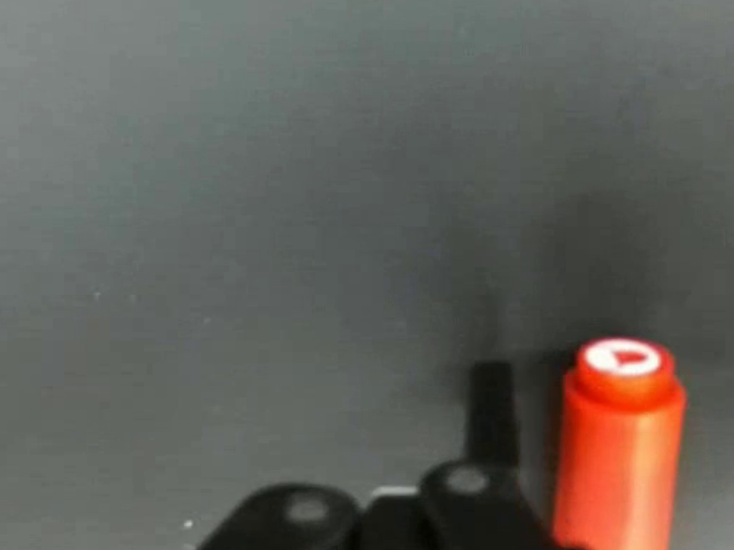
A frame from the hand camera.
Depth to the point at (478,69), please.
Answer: 15.3 centimeters
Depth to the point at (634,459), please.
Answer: 15.5 centimeters
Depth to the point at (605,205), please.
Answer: 16.1 centimeters
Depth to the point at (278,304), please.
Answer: 16.7 centimeters
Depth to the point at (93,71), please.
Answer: 15.4 centimeters
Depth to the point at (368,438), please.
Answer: 17.6 centimeters
